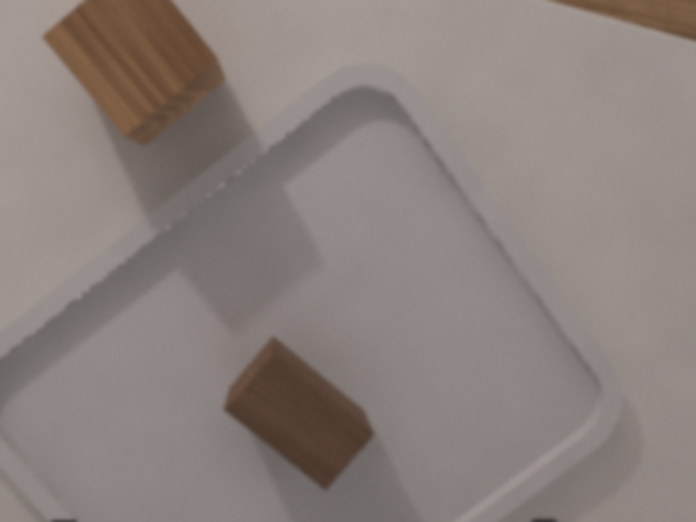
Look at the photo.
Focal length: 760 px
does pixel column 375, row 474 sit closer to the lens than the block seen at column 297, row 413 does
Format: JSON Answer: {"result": false}
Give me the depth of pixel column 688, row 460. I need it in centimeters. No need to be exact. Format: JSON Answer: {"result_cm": 33}
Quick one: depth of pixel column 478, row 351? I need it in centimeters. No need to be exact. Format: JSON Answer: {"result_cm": 31}
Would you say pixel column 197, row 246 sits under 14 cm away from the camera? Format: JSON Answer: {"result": false}
